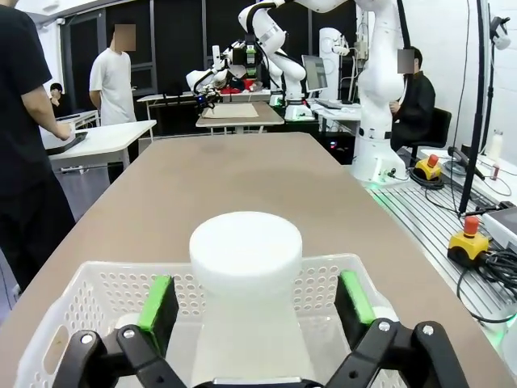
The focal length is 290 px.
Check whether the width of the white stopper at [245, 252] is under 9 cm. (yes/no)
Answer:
yes
